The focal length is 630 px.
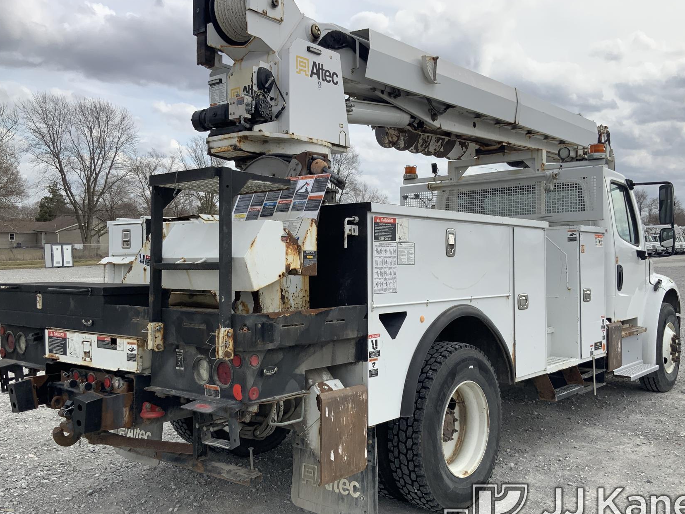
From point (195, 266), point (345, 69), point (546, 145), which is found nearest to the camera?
point (195, 266)

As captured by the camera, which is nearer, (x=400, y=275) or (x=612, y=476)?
(x=400, y=275)

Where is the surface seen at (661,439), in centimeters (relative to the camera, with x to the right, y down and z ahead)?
(290, 166, 573)

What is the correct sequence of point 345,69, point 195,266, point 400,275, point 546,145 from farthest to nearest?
point 546,145 → point 345,69 → point 400,275 → point 195,266

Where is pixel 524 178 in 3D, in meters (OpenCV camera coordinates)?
(1.97, -0.85, 6.86)

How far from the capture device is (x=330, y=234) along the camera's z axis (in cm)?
358

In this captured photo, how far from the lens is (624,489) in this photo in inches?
179

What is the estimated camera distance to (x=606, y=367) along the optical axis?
253 inches

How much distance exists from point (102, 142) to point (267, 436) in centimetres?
5542

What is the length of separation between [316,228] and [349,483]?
1.52 metres

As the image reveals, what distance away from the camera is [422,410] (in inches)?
150

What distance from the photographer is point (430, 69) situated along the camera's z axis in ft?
17.2

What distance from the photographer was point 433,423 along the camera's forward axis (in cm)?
388

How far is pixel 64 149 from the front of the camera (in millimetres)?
54434

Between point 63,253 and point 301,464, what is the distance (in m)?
36.1

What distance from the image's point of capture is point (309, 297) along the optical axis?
3.61 metres

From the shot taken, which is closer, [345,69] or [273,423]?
[273,423]

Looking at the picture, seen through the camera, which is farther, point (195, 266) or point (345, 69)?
point (345, 69)

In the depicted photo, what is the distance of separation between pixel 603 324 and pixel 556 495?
237 centimetres

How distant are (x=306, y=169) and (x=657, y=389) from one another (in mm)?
5599

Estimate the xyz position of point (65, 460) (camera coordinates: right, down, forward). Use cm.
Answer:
(-226, 166, 508)

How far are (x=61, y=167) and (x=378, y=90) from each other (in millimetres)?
55646

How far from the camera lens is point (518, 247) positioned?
4912 mm
